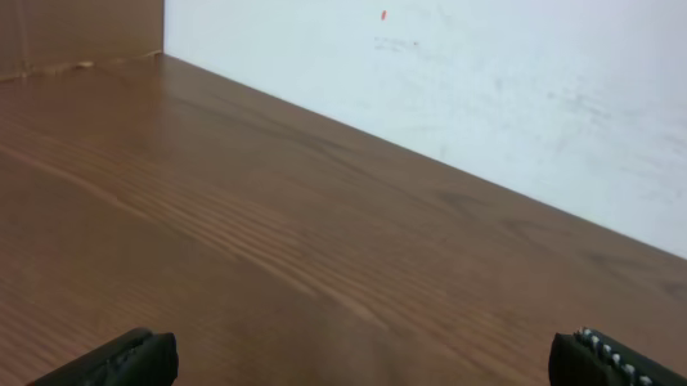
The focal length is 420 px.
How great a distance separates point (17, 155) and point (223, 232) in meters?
0.207

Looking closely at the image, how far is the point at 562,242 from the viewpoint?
501 millimetres

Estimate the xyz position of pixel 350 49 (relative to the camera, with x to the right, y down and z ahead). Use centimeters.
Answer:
(1.1, -20.3, 59.9)

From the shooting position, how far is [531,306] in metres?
0.386

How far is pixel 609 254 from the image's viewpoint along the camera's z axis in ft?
1.653

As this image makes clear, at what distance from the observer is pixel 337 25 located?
1.940ft

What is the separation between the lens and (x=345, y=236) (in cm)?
41.1

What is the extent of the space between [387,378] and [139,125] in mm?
401

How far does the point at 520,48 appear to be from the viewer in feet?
1.705

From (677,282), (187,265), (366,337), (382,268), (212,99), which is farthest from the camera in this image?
(212,99)

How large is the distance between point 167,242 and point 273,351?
0.134 m

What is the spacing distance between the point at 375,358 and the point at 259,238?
15.0cm

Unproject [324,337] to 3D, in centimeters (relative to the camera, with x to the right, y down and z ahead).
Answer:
(-1.3, 10.6, 30.3)

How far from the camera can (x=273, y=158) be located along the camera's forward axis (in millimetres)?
507

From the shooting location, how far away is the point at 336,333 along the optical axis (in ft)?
1.012

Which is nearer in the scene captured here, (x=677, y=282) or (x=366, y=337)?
(x=366, y=337)

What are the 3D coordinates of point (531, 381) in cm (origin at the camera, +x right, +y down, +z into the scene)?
(14.6, 14.6, 31.0)

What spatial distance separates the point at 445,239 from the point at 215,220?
0.236 metres

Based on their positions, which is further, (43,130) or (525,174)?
(525,174)

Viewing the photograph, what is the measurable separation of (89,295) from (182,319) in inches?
2.51

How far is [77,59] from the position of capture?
59.0 centimetres

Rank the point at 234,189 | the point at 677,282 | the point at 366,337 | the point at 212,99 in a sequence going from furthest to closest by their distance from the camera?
the point at 212,99 → the point at 677,282 → the point at 234,189 → the point at 366,337

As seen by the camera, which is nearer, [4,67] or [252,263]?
[252,263]
